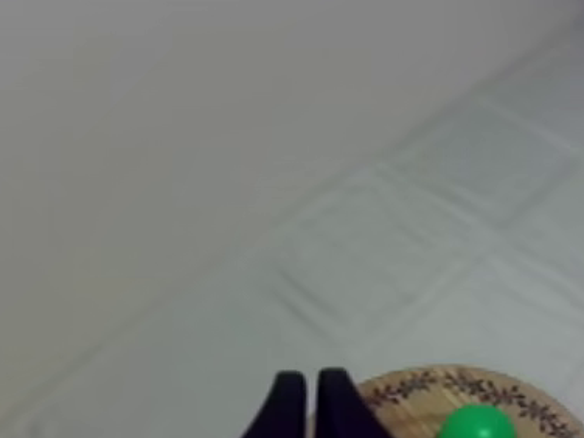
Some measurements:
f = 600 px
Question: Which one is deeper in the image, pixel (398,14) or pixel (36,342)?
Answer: pixel (398,14)

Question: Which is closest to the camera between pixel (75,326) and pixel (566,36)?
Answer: pixel (75,326)

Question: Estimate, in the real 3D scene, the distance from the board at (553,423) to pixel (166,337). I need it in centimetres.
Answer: ~41.1 cm

